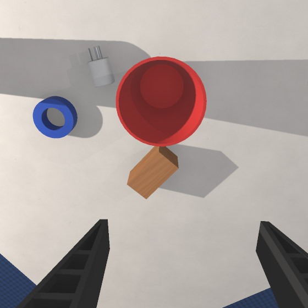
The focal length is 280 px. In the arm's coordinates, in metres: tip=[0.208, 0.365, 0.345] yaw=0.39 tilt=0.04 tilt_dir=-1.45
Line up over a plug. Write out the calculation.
Plug: pixel (100, 69)
Going straight down, the gripper lands at: (170, 98)
Gap right in the picture: about -0.087 m
Gap up in the picture: about 0.041 m
Picture right, in the arm's axes = (cos(yaw), sin(yaw)) = (cos(0.39), sin(0.39)) = (0.925, 0.380)
Picture up, in the arm's axes = (-sin(yaw), cos(yaw)) = (-0.380, 0.925)
Move = gap right * picture right + gap up * picture up = -0.087 * (0.925, 0.380) + 0.041 * (-0.380, 0.925) = (-0.096, 0.005) m
New position = tip + move = (0.208, 0.365) + (-0.096, 0.005) = (0.112, 0.370) m
Distance to move = sqrt((-0.096)^2 + 0.005^2) = 0.096 m
Lined up already (within 0.02 m)? 0.096 >= 0.02, so no
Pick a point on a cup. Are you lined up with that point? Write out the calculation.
Cup: pixel (161, 101)
Going straight down, the gripper lands at: (170, 98)
Gap right in the picture: about -0.012 m
Gap up in the picture: about -0.004 m
Picture right, in the arm's axes = (cos(yaw), sin(yaw)) = (cos(0.39), sin(0.39)) = (0.925, 0.380)
Picture up, in the arm's axes = (-sin(yaw), cos(yaw)) = (-0.380, 0.925)
Move = gap right * picture right + gap up * picture up = -0.012 * (0.925, 0.380) + (-0.004) * (-0.380, 0.925) = (-0.010, -0.008) m
New position = tip + move = (0.208, 0.365) + (-0.010, -0.008) = (0.198, 0.357) m
Distance to move = sqrt((-0.010)^2 + (-0.008)^2) = 0.013 m
Lined up (within 0.02 m)? 0.013 < 0.02, so yes
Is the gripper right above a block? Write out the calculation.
Block: pixel (153, 170)
Going straight down, the gripper lands at: (170, 98)
Gap right in the picture: about -0.022 m
Gap up in the picture: about -0.091 m
Picture right, in the arm's axes = (cos(yaw), sin(yaw)) = (cos(0.39), sin(0.39)) = (0.925, 0.380)
Picture up, in the arm's axes = (-sin(yaw), cos(yaw)) = (-0.380, 0.925)
Move = gap right * picture right + gap up * picture up = -0.022 * (0.925, 0.380) + (-0.091) * (-0.380, 0.925) = (0.014, -0.093) m
New position = tip + move = (0.208, 0.365) + (0.014, -0.093) = (0.222, 0.272) m
Distance to move = sqrt(0.014^2 + (-0.093)^2) = 0.094 m
Lined up (within 0.02 m)? 0.094 >= 0.02, so no
